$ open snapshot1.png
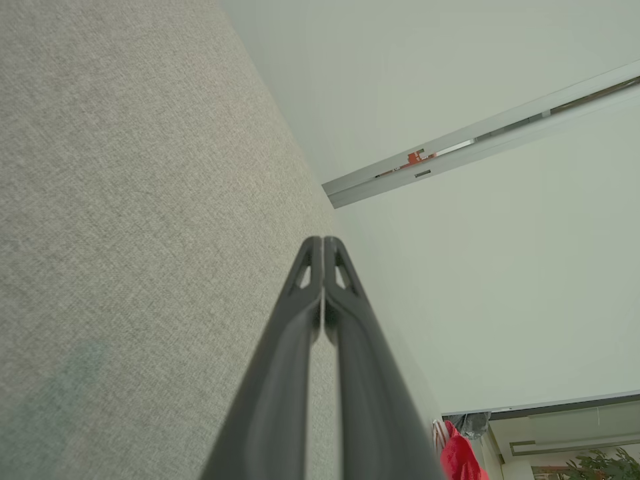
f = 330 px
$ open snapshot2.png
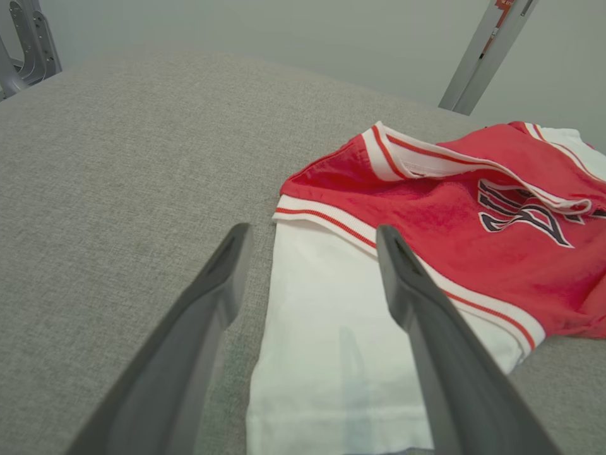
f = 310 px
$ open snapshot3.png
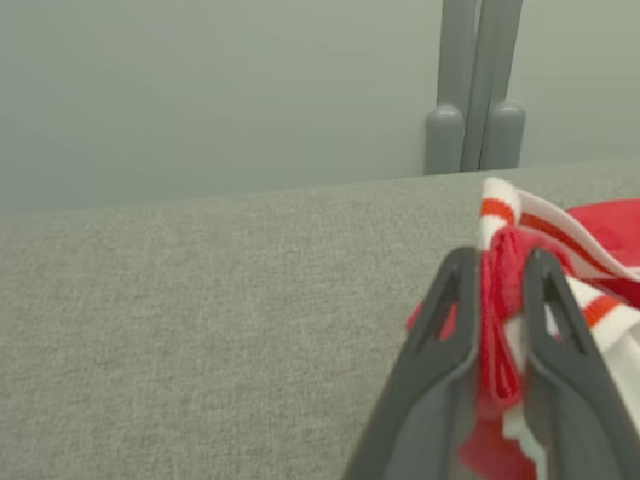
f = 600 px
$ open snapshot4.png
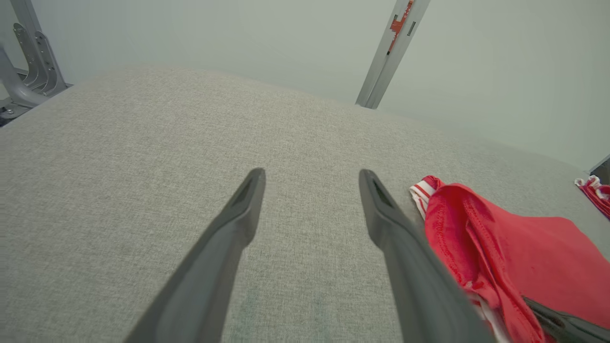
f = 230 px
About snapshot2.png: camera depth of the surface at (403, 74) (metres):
0.635
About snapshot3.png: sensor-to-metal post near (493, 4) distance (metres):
0.516
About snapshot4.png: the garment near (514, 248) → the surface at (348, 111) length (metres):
0.290
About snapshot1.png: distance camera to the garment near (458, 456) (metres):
0.509
